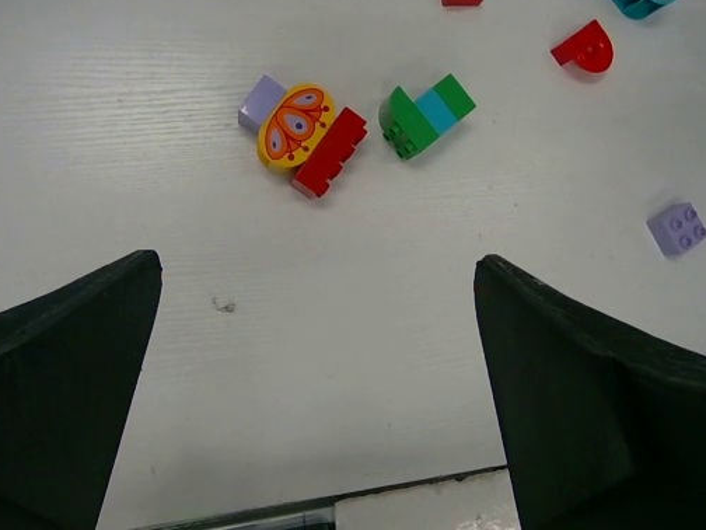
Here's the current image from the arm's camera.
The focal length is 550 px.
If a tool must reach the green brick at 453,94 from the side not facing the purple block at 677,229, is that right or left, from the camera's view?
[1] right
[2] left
2
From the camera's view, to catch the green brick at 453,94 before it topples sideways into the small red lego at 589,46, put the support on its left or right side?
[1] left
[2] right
2
